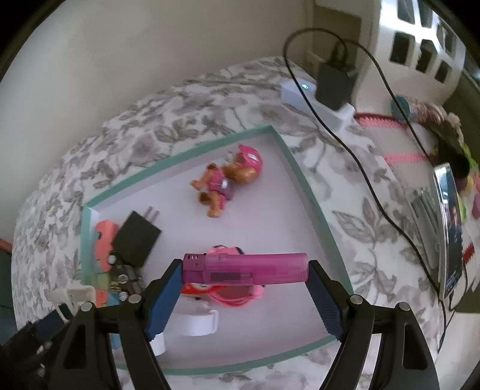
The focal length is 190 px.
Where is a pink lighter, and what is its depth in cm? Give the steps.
Pixel: (246, 268)
Opposite edges: (245, 254), (245, 285)
Size in the image = 285 - 254 = 31 px
Actual size ~ 1.9 cm
Distance from the camera = focal length * actual size / size in the image = 190 * 1.9 / 31 = 11.6 cm
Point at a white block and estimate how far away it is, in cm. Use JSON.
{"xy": [198, 322], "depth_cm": 12.6}
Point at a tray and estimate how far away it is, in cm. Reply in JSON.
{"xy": [312, 192], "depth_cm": 16.3}
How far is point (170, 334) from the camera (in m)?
0.155
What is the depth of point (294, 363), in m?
0.131
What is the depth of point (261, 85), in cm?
28.5
